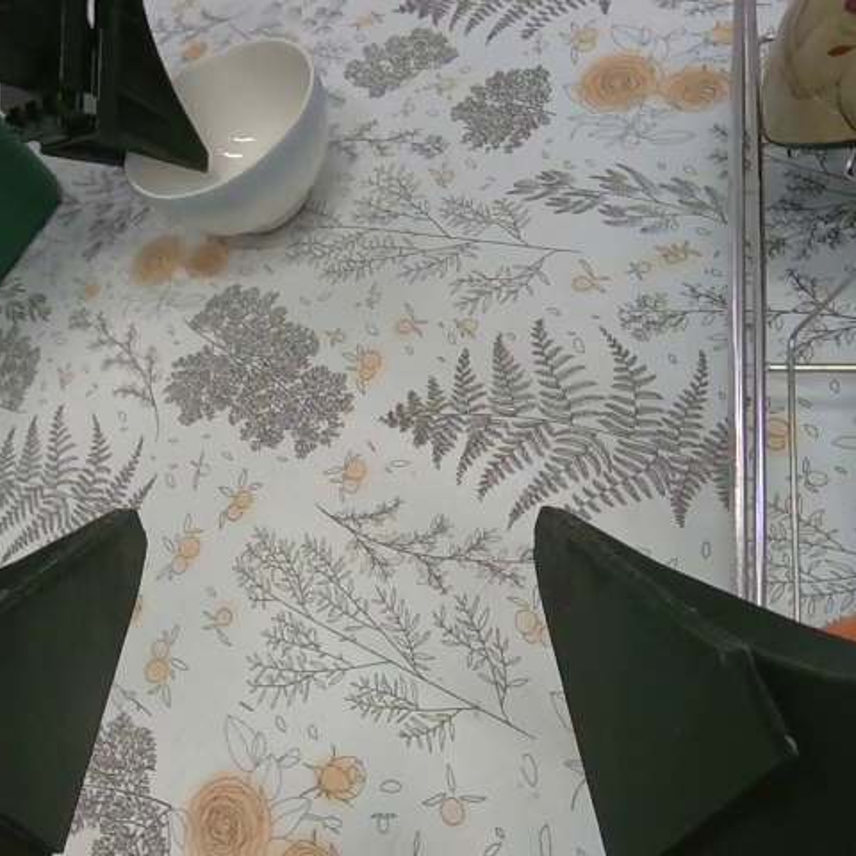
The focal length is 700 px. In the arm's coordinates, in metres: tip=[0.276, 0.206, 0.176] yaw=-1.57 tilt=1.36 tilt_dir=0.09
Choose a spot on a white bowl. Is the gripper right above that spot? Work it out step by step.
White bowl: pixel (254, 98)
Going straight down, the gripper lands at: (486, 649)
Error right in the picture ≈ -0.101 m
Error up in the picture ≈ 0.312 m
Picture right, in the arm's axes = (cos(yaw), sin(yaw)) = (cos(-1.57), sin(-1.57)) = (0.001, -1.000)
Picture up, in the arm's axes = (-sin(yaw), cos(yaw)) = (1.000, 0.001)
Move = error right × picture right + error up × picture up = -0.101 × (0.001, -1.000) + 0.312 × (1.000, 0.001) = (0.312, 0.101) m
Goal = tip + move = (0.276, 0.206) + (0.312, 0.101) = (0.588, 0.307) m
Length of the move = √(0.312² + 0.101²) = 0.328 m
Lined up (within 0.02 m)? 0.328 ≥ 0.02, so no
